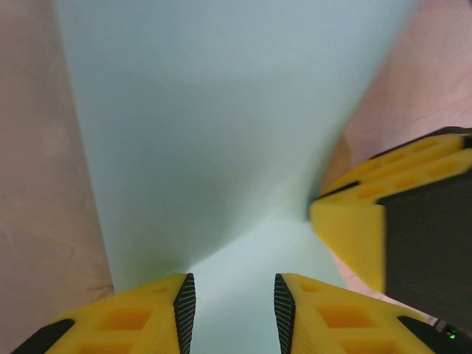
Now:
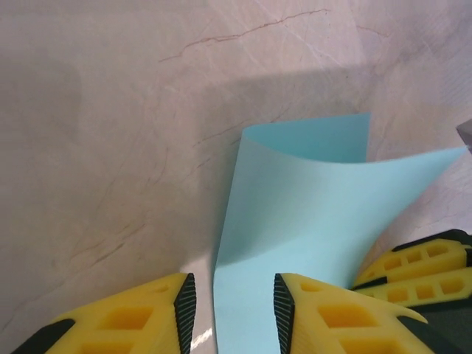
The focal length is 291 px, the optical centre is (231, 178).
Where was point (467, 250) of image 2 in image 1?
[464, 137]
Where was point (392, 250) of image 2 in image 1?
[370, 158]
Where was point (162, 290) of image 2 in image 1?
on the gripper
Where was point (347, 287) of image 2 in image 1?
[310, 197]
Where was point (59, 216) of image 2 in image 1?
out of view
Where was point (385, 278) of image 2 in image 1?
[357, 182]
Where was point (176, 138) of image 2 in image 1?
out of view
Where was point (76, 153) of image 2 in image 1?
out of view
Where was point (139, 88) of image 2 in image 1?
out of view
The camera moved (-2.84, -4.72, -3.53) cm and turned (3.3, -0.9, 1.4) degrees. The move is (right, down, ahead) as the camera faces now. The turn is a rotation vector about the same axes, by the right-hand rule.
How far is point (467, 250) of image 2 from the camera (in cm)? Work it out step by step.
In image 1: (464, 137)
Lens distortion: small
With the camera's turn undone = (464, 137) rotated by (-3.3, 0.9, -1.4) degrees = (469, 148)
Parallax in y = 148 − 250 = -102 px
Pixels from centre = 148 − 178 = -30 px
Depth = (focal length × move down − pixels from centre × move ahead) ÷ parallax = (291 × (-4.72) − (-30) × (-3.53)) ÷ (-102) = (-1373.52 − 105.9) ÷ (-102) = -1479.42 ÷ (-102) = 14.5 cm
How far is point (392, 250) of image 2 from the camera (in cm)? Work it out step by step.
In image 1: (370, 158)
Lens distortion: small
With the camera's turn undone = (370, 158) rotated by (-3.3, 0.9, -1.4) degrees = (375, 171)
Parallax in y = 171 − 250 = -79 px
Pixels from centre = 171 − 178 = -7 px
Depth = (focal length × move down − pixels from centre × move ahead) ÷ parallax = (291 × (-4.72) − (-7) × (-3.53)) ÷ (-79) = (-1373.52 − 24.71) ÷ (-79) = -1398.23 ÷ (-79) = 17.7 cm
